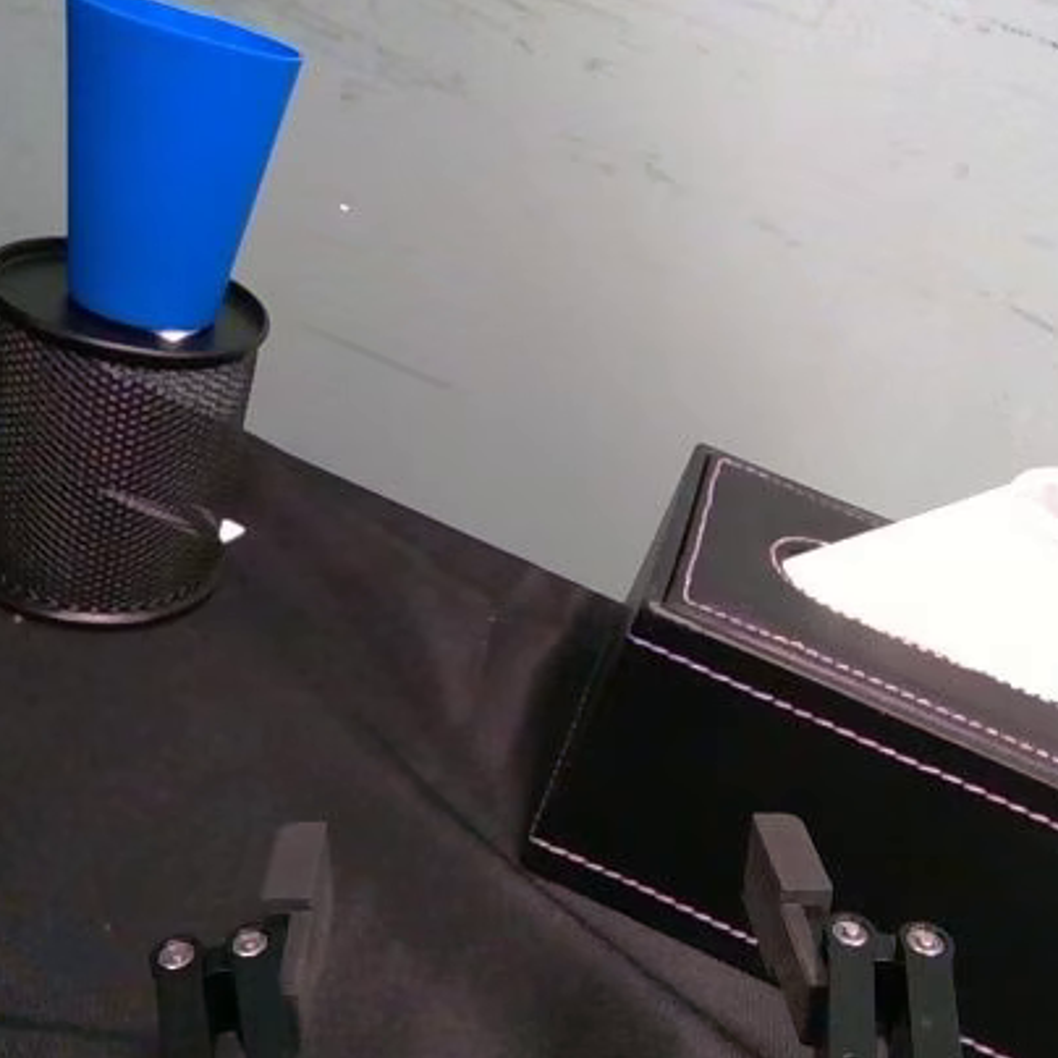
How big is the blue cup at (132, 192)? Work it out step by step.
Real size ≈ 9.2 cm
Edge pixels: (95, 312), (189, 12)
Size in pixels = √((189 - 95)² + (312 - 12)²) = 314 px
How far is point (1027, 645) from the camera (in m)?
0.281
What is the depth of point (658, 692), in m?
0.262
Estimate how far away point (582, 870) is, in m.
0.293
